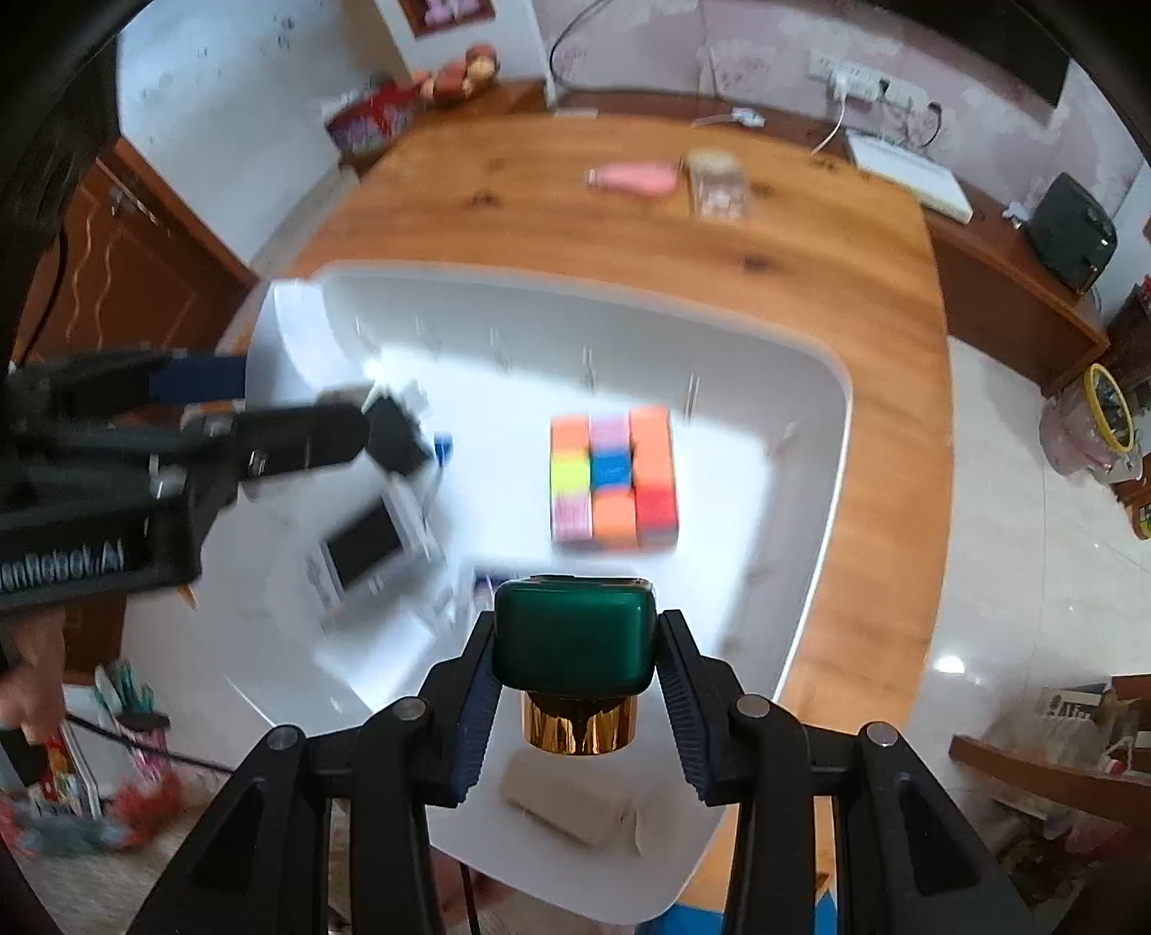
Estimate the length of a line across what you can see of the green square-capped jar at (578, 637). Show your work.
Actual span ~ 3.6 cm
Opposite edges: (494, 634), (654, 640)
Span in pixels = sqrt((654 - 494)**2 + (640 - 634)**2) = 160 px
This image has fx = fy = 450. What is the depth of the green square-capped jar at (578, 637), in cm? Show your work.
Depth = focal length * actual span / span in pixels = 450 * 3.6 / 160 = 10.1 cm
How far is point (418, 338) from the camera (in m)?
0.266
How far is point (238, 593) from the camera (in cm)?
22.7
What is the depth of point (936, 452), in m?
0.213
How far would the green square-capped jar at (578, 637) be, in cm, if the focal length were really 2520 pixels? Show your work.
Depth = focal length * actual span / span in pixels = 2520 * 3.6 / 160 = 56.7 cm
